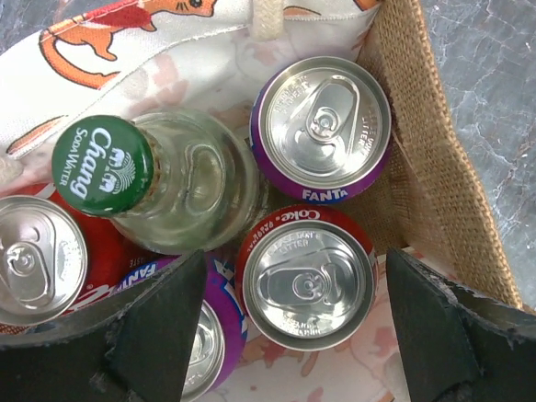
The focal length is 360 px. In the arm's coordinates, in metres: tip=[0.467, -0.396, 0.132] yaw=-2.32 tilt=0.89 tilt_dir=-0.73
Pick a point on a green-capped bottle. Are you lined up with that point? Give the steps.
Green-capped bottle: pixel (175, 179)
Going straight down, the gripper lands at: (294, 253)
Gap right in the picture ≈ -0.037 m
Gap up in the picture ≈ 0.028 m
Picture right, in the arm's axes = (cos(yaw), sin(yaw)) = (cos(-2.32), sin(-2.32)) = (-0.681, -0.732)
Picture up, in the arm's axes = (-sin(yaw), cos(yaw)) = (0.732, -0.681)
Move = gap right * picture right + gap up * picture up = -0.037 * (-0.681, -0.732) + 0.028 * (0.732, -0.681) = (0.046, 0.008) m
New position = tip + move = (0.467, -0.396) + (0.046, 0.008) = (0.513, -0.388) m
Length of the move = sqrt(0.046^2 + 0.008^2) = 0.047 m
Lined up (within 0.02 m)? 0.047 >= 0.02, so no
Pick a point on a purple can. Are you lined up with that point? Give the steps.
Purple can: pixel (322, 118)
Going straight down, the gripper lands at: (294, 253)
Gap right in the picture ≈ 0.012 m
Gap up in the picture ≈ 0.055 m
Picture right, in the arm's axes = (cos(yaw), sin(yaw)) = (cos(-2.32), sin(-2.32)) = (-0.681, -0.732)
Picture up, in the arm's axes = (-sin(yaw), cos(yaw)) = (0.732, -0.681)
Move = gap right * picture right + gap up * picture up = 0.012 * (-0.681, -0.732) + 0.055 * (0.732, -0.681) = (0.032, -0.046) m
New position = tip + move = (0.467, -0.396) + (0.032, -0.046) = (0.499, -0.442) m
Length of the move = sqrt(0.032^2 + (-0.046)^2) = 0.056 m
Lined up (within 0.02 m)? 0.056 >= 0.02, so no
